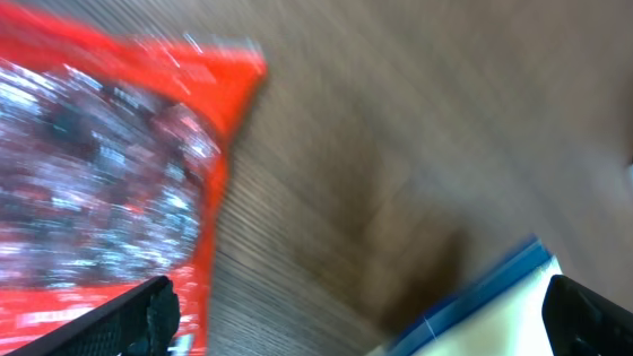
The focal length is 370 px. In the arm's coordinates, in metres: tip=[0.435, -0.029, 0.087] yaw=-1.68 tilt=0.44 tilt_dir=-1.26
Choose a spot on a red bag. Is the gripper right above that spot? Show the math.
Red bag: at (200, 78)
Going straight down, the gripper lands at: (280, 182)
Error right in the picture ~ -0.032 m
Error up in the picture ~ 0.052 m
Picture right, in the arm's axes = (cos(yaw), sin(yaw)) = (cos(-1.68), sin(-1.68)) = (-0.109, -0.994)
Picture up, in the arm's axes = (-sin(yaw), cos(yaw)) = (0.994, -0.109)
Move = error right * picture right + error up * picture up = -0.032 * (-0.109, -0.994) + 0.052 * (0.994, -0.109) = (0.055, 0.026) m
Goal = tip + move = (0.435, -0.029) + (0.055, 0.026) = (0.490, -0.003) m
Length of the move = sqrt(0.055**2 + 0.026**2) = 0.061 m
Lined up (within 0.02 m)? 0.061 >= 0.02, so no
